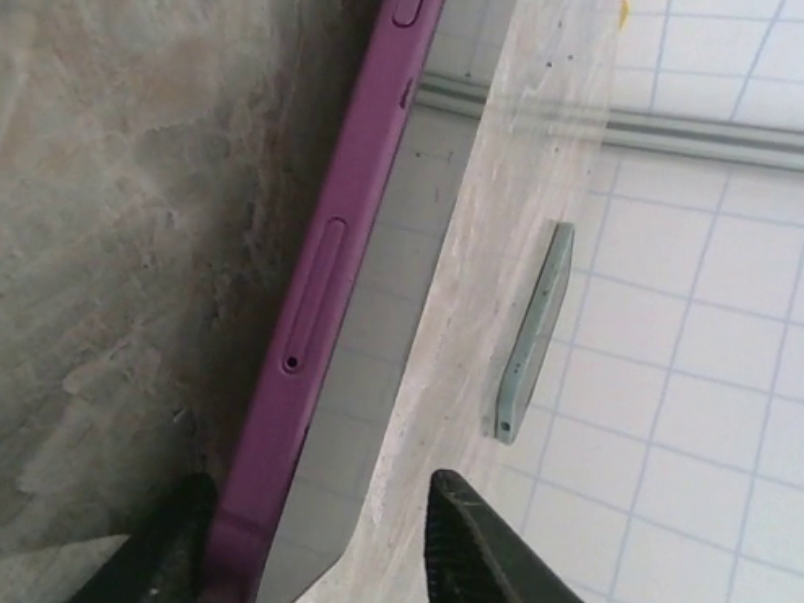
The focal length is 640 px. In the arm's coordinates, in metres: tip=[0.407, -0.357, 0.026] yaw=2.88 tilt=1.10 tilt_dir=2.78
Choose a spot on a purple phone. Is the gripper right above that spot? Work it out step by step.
Purple phone: at (275, 527)
Where the gripper would land: (226, 466)
Error right in the image ≈ -0.014 m, ignoring height (the point only appears right of the landing spot because of the viewpoint)
Error up in the image ≈ 0.013 m, ignoring height (the point only appears below the landing spot because of the viewpoint)
Image right, in the arm's axes = (cos(yaw), sin(yaw)) = (cos(2.88), sin(2.88)) = (-0.966, 0.259)
Image up, in the arm's axes = (-sin(yaw), cos(yaw)) = (-0.259, -0.966)
Move = error right × image right + error up × image up = -0.014 × (-0.966, 0.259) + 0.013 × (-0.259, -0.966) = (0.010, -0.016) m
Target = tip + move = (0.407, -0.357) + (0.010, -0.016) = (0.417, -0.373) m
Distance to move = √(0.010² + (-0.016)²) = 0.019 m
Lined up (within 0.02 m)? 0.019 < 0.02, so yes
